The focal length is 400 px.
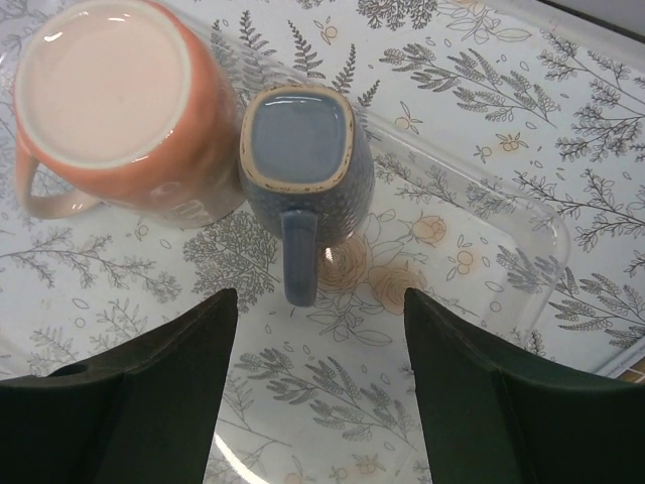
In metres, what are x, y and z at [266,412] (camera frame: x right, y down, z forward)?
(-0.032, 0.095, 0.226)

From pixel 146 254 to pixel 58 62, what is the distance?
0.12 meters

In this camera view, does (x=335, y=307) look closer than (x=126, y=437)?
No

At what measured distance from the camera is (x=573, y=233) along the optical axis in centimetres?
22.4

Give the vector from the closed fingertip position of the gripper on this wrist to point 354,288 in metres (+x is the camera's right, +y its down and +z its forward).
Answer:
(0.019, 0.005, 0.080)

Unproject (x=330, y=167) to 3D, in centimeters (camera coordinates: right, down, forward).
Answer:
(0.3, -2.9, 14.5)

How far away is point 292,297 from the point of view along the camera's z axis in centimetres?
17.9

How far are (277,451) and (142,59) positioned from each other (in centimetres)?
20.6

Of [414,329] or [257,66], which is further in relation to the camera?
[257,66]

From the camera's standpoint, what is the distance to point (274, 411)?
22.6 centimetres

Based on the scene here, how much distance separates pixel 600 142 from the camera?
22.8 centimetres

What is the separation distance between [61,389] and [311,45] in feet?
0.79

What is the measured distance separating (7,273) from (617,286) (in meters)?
0.36

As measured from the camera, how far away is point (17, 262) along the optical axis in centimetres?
24.3

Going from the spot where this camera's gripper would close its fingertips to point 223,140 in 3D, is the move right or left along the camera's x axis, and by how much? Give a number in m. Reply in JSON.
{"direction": "left", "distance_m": 0.043}

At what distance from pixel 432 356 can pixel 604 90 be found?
0.22 m

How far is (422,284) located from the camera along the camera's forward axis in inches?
8.94

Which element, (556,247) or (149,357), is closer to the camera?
(149,357)

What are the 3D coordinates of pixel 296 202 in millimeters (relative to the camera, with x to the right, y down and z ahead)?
(-10, -17, 151)

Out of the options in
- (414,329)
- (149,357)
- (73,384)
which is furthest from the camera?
(414,329)

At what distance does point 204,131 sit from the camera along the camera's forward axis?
0.16 meters

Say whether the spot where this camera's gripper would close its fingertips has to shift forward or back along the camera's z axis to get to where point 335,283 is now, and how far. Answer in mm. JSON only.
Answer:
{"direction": "forward", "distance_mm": 81}

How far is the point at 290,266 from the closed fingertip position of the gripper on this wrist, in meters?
0.02

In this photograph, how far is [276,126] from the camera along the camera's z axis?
5.79 inches

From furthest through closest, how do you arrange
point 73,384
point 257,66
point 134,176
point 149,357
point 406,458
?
point 257,66 > point 406,458 > point 134,176 > point 149,357 > point 73,384

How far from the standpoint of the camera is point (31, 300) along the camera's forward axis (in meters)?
0.24

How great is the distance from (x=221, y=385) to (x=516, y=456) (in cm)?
9.2
